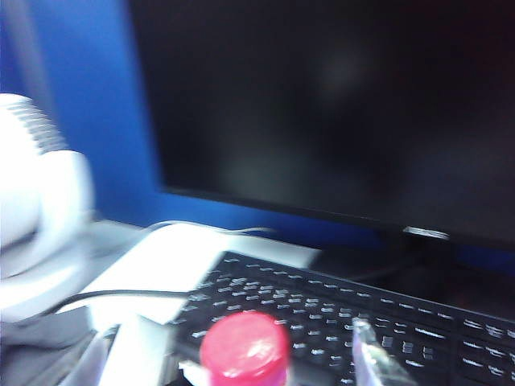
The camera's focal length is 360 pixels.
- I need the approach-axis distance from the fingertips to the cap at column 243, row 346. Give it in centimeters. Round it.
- roughly 3 cm
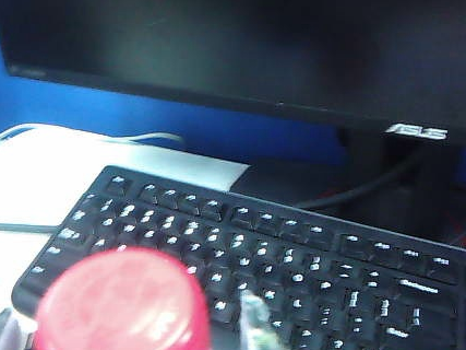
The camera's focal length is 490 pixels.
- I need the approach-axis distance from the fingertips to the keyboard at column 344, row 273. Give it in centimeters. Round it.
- roughly 18 cm
